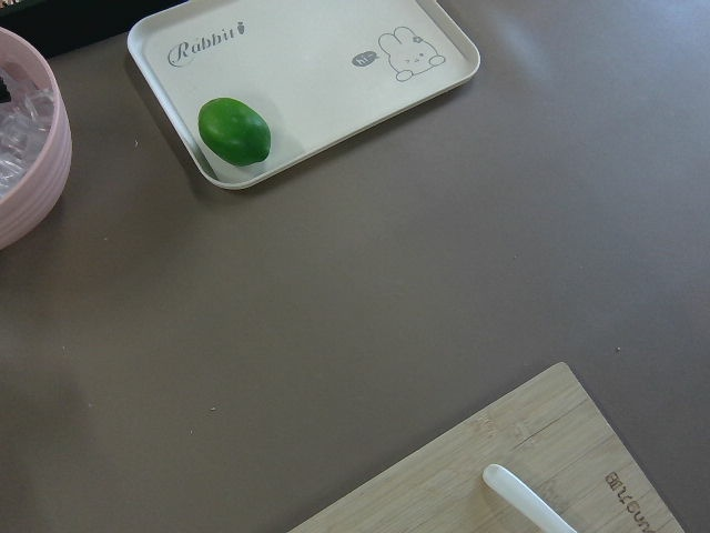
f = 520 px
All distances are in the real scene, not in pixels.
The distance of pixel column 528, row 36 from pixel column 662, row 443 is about 42.4 cm.
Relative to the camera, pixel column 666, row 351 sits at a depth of 43.0 cm.
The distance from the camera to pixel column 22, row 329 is 40.5 cm.
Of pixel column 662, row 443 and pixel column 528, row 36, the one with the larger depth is pixel column 528, row 36.
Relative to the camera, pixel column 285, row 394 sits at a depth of 39.8 cm.
